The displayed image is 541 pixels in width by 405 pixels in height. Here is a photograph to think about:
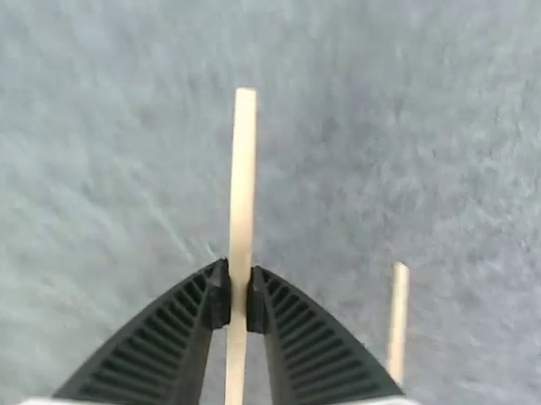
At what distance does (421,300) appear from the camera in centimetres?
25.7

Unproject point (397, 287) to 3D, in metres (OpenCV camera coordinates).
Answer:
(0.075, 0.050, 0.256)

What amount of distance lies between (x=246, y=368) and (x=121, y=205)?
0.374ft

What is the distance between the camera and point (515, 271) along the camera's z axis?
0.268 meters

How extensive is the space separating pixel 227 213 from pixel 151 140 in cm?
5.9

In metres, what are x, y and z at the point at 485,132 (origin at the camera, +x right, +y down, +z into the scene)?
(0.133, -0.043, 0.270)

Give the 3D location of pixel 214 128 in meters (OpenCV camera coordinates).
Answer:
(-0.032, -0.043, 0.244)

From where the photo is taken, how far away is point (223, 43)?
0.813 ft

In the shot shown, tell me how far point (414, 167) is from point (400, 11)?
9.6 centimetres

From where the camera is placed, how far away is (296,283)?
0.246 m

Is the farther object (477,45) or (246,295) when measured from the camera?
(477,45)

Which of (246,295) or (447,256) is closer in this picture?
(246,295)

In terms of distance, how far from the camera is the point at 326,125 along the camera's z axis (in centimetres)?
25.5

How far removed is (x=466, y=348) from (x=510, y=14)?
0.211 metres

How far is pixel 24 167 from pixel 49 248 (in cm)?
4.6

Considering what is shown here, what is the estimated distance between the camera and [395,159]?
0.260 metres

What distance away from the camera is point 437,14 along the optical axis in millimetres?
270

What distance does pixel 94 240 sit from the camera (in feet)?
0.749

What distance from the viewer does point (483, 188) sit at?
0.267m

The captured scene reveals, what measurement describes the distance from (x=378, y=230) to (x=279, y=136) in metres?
0.081
